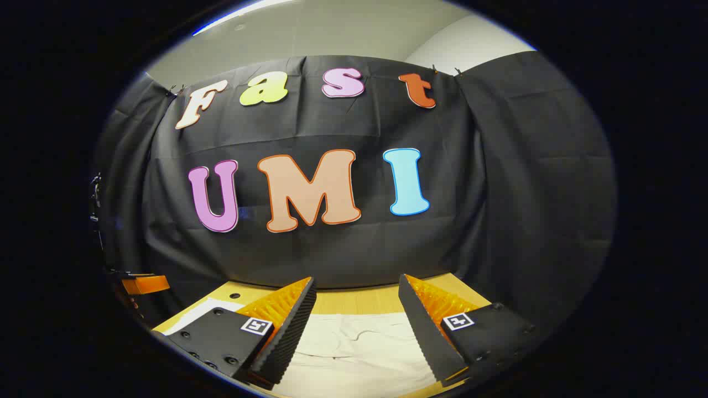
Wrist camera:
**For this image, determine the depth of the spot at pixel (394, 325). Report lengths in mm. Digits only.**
415

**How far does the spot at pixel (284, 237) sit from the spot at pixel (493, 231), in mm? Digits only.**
956

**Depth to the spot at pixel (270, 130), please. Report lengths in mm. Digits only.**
570

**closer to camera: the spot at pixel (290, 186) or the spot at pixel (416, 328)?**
spot at pixel (416, 328)

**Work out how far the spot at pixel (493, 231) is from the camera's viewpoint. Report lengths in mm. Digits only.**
673

